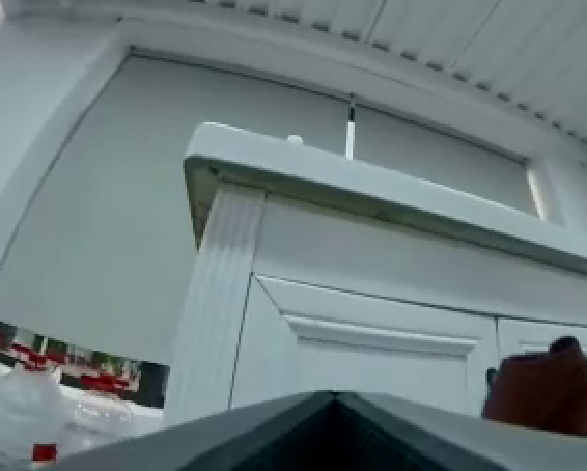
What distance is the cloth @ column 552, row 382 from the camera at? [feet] roughly 0.4 feet
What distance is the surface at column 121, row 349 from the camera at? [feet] roughly 4.6 feet
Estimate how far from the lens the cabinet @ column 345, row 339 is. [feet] roughly 0.9 feet
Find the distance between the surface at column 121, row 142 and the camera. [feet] roughly 5.9 feet
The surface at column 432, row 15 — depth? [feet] roughly 6.0 feet
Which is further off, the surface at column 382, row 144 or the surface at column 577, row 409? the surface at column 382, row 144
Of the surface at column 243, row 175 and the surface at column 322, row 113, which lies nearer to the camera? the surface at column 243, row 175
